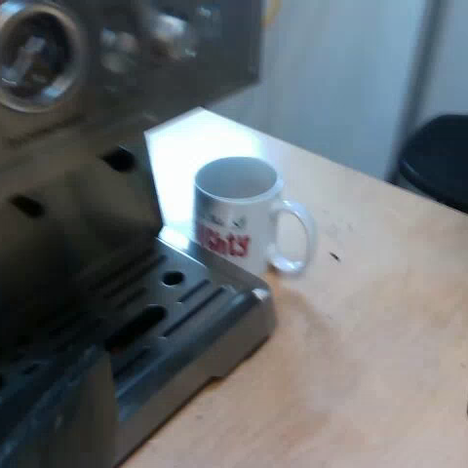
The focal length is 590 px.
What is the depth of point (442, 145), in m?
1.160
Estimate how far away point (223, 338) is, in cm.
43.6
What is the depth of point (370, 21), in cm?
128.3
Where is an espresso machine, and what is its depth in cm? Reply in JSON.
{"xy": [72, 107], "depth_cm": 26.5}
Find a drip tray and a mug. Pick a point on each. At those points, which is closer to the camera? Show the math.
Drip tray: at (199, 311), depth: about 44.2 cm
Mug: at (238, 214), depth: about 50.3 cm
Depths: 44.2 < 50.3
Closer to the camera: drip tray
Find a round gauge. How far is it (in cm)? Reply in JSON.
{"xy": [31, 53], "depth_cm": 24.1}
